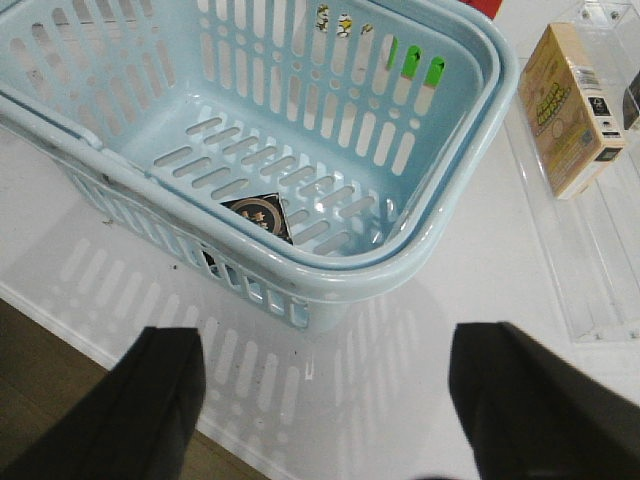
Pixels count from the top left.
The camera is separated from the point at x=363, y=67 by 40.5 cm.
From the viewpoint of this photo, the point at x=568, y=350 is 41.4 cm away.
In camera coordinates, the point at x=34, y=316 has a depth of 39.4 cm.
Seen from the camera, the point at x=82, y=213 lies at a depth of 44.1 cm.
